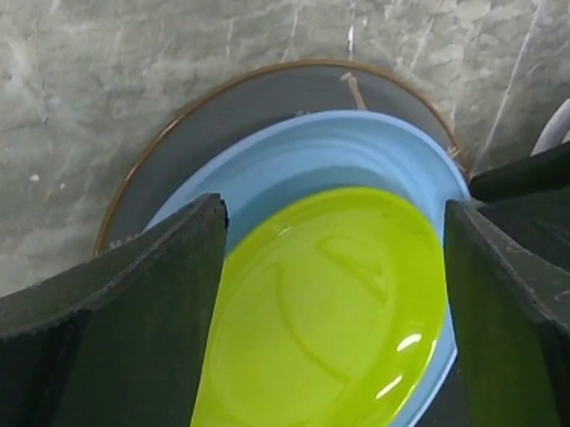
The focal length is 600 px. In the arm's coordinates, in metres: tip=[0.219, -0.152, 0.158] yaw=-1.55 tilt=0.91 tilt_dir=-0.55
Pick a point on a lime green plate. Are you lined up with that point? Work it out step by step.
Lime green plate: pixel (327, 318)
Spot straight below the gripper: (181, 144)
Error right in the picture ≈ 0.066 m
Error up in the picture ≈ -0.090 m
Picture right, in the arm's axes = (cos(yaw), sin(yaw)) = (cos(-1.55), sin(-1.55)) = (0.021, -1.000)
Picture up, in the arm's axes = (-sin(yaw), cos(yaw)) = (1.000, 0.021)
Move = error right × picture right + error up × picture up = 0.066 × (0.021, -1.000) + (-0.090) × (1.000, 0.021) = (-0.089, -0.068) m
New position = tip + move = (0.219, -0.152) + (-0.089, -0.068) = (0.130, -0.220) m
Length of the move = √((-0.089)² + (-0.068)²) = 0.112 m
Lined up (within 0.02 m)? 0.112 ≥ 0.02, so no
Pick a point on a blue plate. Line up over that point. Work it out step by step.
Blue plate: pixel (304, 155)
Spot straight below the gripper: (181, 144)
Error right in the picture ≈ 0.051 m
Error up in the picture ≈ -0.007 m
Picture right, in the arm's axes = (cos(yaw), sin(yaw)) = (cos(-1.55), sin(-1.55)) = (0.021, -1.000)
Picture up, in the arm's axes = (-sin(yaw), cos(yaw)) = (1.000, 0.021)
Move = error right × picture right + error up × picture up = 0.051 × (0.021, -1.000) + (-0.007) × (1.000, 0.021) = (-0.006, -0.051) m
New position = tip + move = (0.219, -0.152) + (-0.006, -0.051) = (0.213, -0.203) m
Length of the move = √((-0.006)² + (-0.051)²) = 0.051 m
Lined up before the move (within 0.02 m)? 0.051 ≥ 0.02, so no
